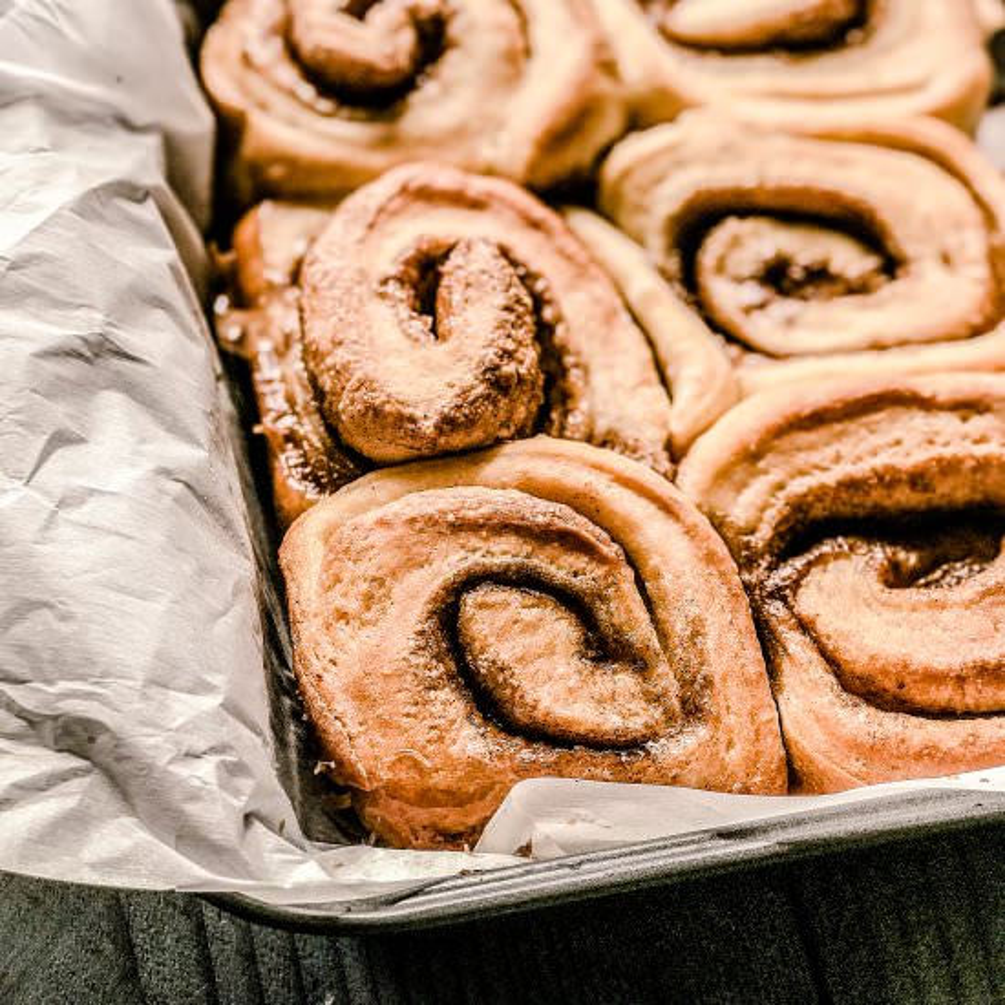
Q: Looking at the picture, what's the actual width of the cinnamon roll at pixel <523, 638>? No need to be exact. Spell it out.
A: Eight centimetres
